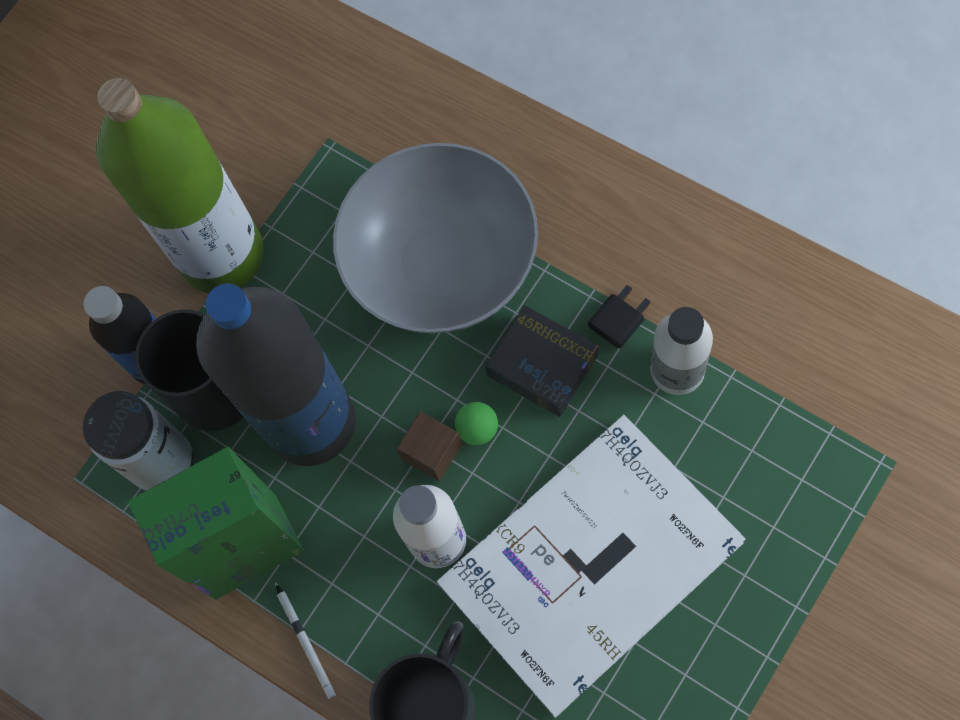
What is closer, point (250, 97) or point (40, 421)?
point (40, 421)

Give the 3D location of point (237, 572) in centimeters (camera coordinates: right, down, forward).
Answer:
(-21.4, 18.8, 119.6)

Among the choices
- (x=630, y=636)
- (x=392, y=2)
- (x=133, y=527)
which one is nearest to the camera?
(x=630, y=636)

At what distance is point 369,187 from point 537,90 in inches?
37.42

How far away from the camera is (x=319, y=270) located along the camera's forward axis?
4.377 ft

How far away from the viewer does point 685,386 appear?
1.240 meters

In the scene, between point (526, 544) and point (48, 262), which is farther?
point (48, 262)

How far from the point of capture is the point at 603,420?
4.141 feet

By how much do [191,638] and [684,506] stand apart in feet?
3.258

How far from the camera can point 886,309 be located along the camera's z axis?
1.277 metres

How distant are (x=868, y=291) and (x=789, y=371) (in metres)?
0.111

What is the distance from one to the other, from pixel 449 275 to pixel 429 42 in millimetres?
1028

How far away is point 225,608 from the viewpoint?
1.235 m

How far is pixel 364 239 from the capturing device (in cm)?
131.6

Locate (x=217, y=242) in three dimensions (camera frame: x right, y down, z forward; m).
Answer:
(-0.240, -0.107, 1.239)

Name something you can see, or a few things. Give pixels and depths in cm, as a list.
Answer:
- pen (305, 642): 121.0 cm
- jar (135, 439): 115.1 cm

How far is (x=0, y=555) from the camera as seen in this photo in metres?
2.018

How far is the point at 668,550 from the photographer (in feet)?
3.935
